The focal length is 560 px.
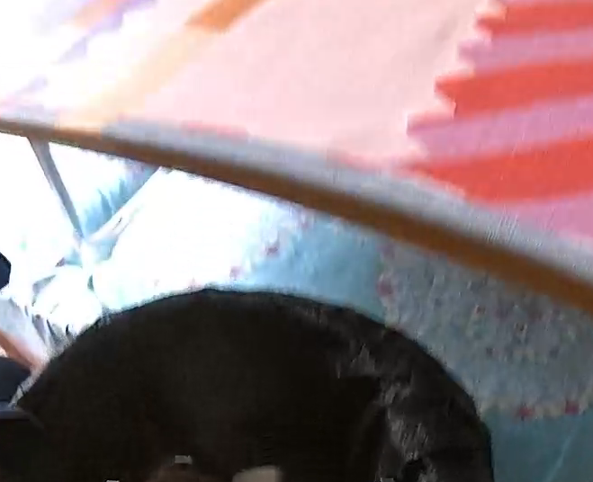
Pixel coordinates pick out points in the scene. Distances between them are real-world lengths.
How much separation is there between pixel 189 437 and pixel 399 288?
0.204 meters

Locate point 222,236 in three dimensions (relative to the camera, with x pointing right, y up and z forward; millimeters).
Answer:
(-68, 5, 510)

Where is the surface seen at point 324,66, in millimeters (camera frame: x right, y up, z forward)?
(11, 65, 199)

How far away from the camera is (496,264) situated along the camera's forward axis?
0.450 feet

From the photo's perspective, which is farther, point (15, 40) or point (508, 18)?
point (15, 40)

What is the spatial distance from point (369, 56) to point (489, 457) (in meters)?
0.169

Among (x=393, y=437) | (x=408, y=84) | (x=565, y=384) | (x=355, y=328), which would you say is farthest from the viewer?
(x=565, y=384)

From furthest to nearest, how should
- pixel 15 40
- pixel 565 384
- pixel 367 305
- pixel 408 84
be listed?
pixel 367 305 > pixel 565 384 > pixel 15 40 > pixel 408 84

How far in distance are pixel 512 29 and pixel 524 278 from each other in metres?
0.128

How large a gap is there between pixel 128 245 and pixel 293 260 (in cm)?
18.2

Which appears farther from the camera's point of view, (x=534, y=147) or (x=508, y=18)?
(x=508, y=18)

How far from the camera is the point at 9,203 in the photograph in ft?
2.061

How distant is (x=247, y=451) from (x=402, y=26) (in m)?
0.264

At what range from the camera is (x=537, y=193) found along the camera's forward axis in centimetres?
14.4

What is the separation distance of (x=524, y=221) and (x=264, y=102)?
9.6 centimetres

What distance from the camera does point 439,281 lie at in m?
0.435

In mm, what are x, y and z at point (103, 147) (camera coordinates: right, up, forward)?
(-69, 36, 192)

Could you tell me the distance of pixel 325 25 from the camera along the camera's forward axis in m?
0.222

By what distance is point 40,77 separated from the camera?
23.9 cm

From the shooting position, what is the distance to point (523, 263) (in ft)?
0.431

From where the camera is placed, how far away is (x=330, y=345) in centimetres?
25.0

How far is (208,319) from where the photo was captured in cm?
27.3

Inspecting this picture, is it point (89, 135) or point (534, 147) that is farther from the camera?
point (89, 135)
